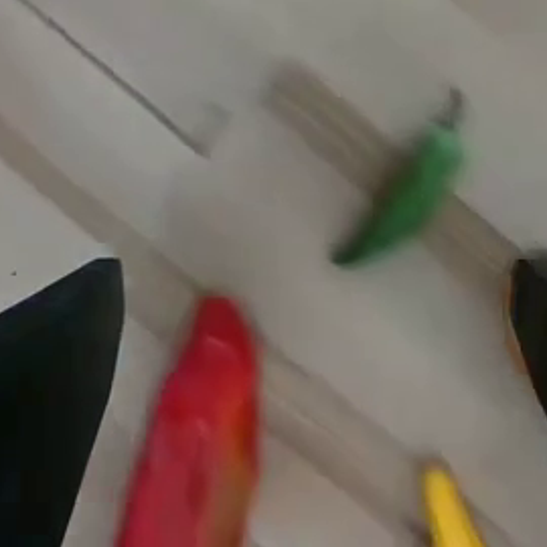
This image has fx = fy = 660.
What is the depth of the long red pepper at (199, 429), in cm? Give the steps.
True span ≈ 3.4 cm
Edge pixels: (150, 418), (258, 443)
Span in the image = √((258 − 150)² + (443 − 418)²) = 111 px
Distance = focal length × true span / span in the image = 660 × 3.4 / 111 = 20.2 cm
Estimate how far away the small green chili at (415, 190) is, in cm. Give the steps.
True span ≈ 1.6 cm
Edge pixels: (397, 177), (439, 208)
Span in the image = √((439 − 397)² + (208 − 177)²) = 52 px
Distance = focal length × true span / span in the image = 660 × 1.6 / 52 = 20.3 cm
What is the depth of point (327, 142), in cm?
20.7
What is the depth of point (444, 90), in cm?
20.3
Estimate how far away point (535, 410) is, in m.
0.206
